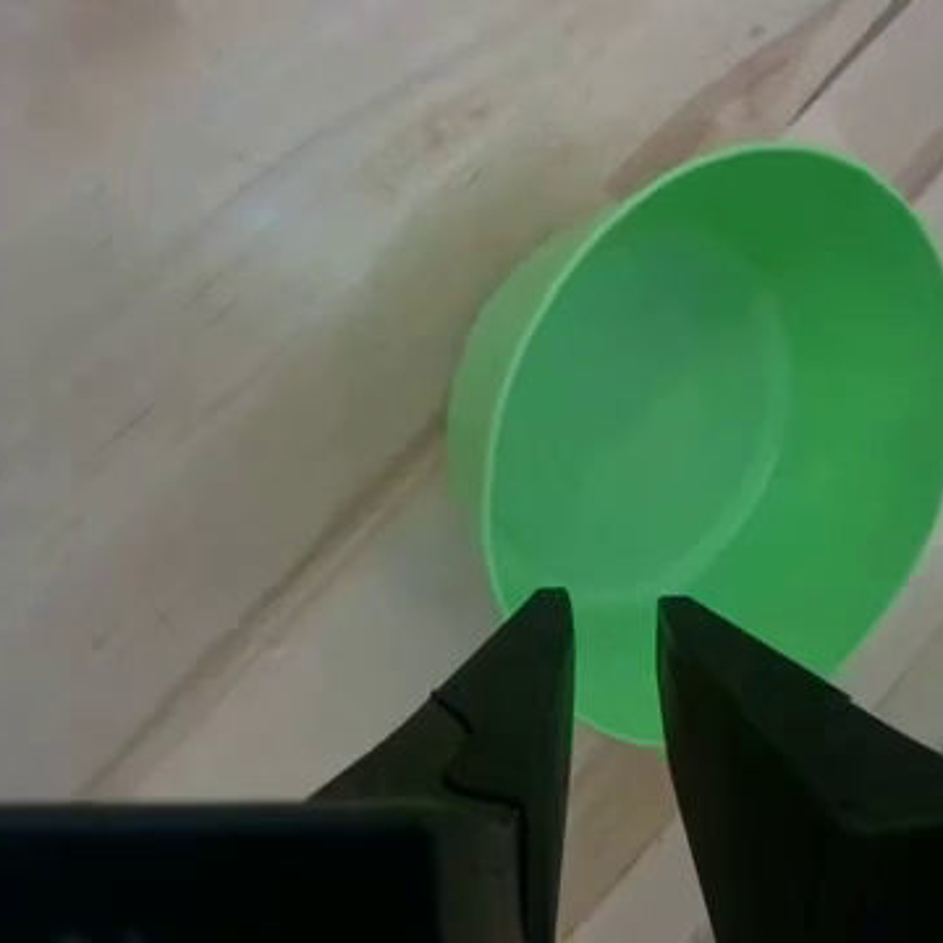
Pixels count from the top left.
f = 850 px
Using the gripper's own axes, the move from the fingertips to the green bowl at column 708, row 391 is 0.031 m to the right, 0.004 m up and 0.108 m forward.
